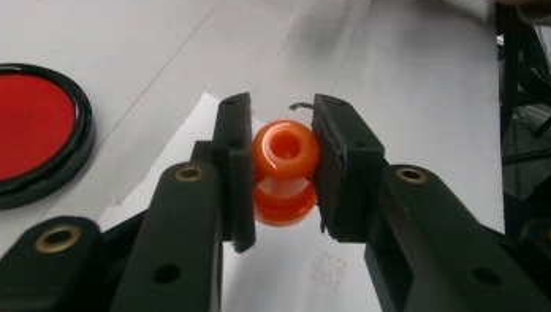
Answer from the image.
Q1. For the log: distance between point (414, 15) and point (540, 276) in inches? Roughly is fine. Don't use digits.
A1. Ten inches

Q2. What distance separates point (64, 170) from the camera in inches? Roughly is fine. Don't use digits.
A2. Five inches

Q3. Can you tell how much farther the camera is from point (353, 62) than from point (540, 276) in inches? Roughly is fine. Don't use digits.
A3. Seven inches

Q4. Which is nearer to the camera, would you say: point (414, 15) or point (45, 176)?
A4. Point (45, 176)

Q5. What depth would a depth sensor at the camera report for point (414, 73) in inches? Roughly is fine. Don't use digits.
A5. Nine inches

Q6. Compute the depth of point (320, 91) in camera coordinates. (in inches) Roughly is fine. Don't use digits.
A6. Eight inches

